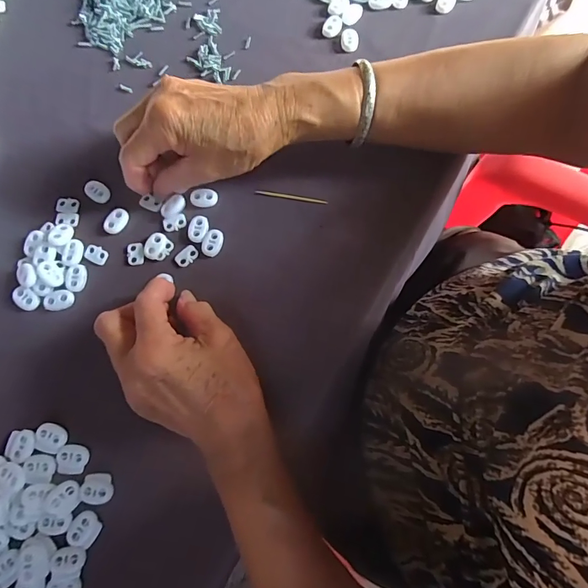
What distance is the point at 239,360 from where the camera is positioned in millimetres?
258

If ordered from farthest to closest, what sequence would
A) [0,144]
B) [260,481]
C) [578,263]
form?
[0,144], [578,263], [260,481]

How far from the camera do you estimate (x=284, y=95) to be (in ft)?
0.902

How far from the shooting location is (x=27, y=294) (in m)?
0.310

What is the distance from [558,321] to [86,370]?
32.4 centimetres

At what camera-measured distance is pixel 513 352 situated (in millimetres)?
257

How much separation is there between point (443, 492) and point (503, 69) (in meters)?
0.288

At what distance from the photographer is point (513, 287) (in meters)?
0.301

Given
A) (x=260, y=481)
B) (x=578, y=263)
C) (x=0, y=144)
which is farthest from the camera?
(x=0, y=144)

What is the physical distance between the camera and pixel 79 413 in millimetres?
290

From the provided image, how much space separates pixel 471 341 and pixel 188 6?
0.404 metres

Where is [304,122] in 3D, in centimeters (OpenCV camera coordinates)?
(0.7, -12.0, 27.7)

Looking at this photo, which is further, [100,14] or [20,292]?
[100,14]

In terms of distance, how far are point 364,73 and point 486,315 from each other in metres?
0.193

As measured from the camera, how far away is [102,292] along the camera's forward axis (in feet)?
1.032

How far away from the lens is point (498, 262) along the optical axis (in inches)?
13.88

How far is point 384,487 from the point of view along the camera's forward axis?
314 mm

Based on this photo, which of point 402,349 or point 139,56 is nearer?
point 402,349

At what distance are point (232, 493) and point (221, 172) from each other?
0.719 ft

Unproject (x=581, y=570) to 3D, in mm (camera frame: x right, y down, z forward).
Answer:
(115, 110, 158)

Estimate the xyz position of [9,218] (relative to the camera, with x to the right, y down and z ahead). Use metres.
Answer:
(-0.240, -0.064, 0.333)

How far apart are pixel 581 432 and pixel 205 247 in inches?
10.53
